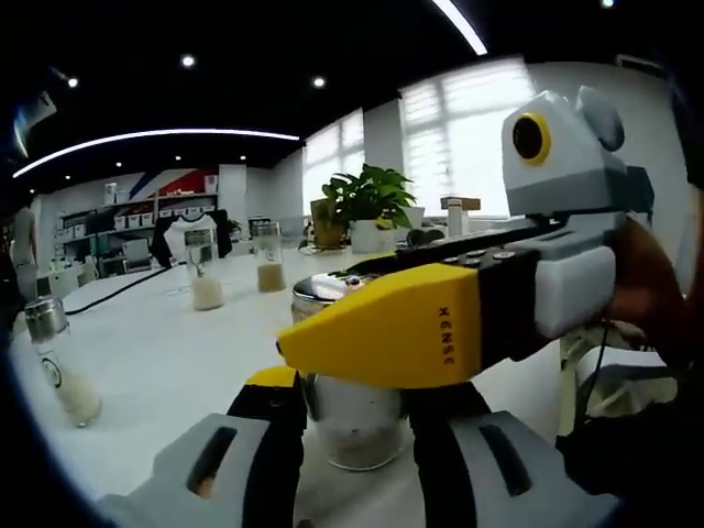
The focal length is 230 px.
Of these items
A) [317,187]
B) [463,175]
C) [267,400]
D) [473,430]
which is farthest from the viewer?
[317,187]

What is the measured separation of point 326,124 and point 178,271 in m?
3.744

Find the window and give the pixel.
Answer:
[462,132]

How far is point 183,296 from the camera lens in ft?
1.184

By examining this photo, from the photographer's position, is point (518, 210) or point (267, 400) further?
point (518, 210)

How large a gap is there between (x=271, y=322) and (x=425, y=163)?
260.3 cm

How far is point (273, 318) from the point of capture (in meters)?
0.276

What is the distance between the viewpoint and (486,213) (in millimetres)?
1995

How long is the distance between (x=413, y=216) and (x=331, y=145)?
2879 millimetres

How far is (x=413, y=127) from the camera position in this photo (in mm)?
2407

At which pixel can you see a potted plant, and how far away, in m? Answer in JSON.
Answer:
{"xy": [369, 204], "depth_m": 0.892}

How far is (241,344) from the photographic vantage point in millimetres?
203

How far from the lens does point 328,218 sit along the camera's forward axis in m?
0.878

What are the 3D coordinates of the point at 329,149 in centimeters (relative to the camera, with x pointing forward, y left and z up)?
(358.8, 51.1, 193.1)

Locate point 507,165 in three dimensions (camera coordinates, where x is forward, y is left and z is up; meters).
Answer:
(0.106, -0.086, 0.057)

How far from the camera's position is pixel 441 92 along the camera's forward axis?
6.629 ft

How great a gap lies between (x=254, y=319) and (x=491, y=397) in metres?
0.274

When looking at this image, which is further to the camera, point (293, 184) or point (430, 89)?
point (293, 184)

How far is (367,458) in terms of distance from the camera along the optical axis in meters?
0.076
